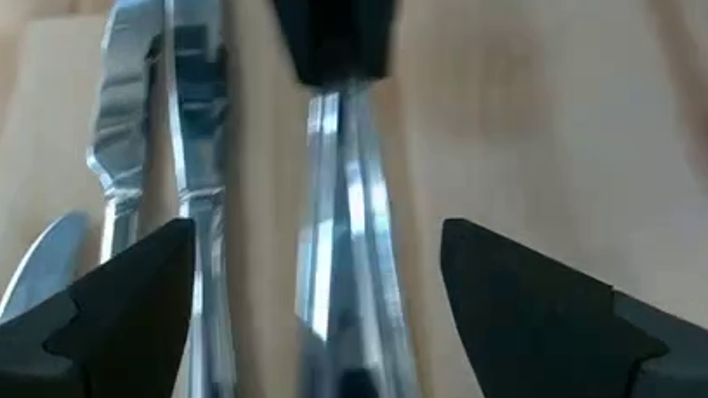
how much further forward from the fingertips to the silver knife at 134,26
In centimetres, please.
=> 10.2cm
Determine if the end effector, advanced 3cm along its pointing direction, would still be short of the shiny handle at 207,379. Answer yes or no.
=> no
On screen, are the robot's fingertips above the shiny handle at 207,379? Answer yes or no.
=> yes
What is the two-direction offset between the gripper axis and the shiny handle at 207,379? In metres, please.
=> 0.027m left, then 0.052m down
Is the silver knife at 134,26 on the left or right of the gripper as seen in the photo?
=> left
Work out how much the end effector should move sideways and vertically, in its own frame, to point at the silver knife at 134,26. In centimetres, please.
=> 5.9cm left, then 2.7cm up
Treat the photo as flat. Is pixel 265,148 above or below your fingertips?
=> above
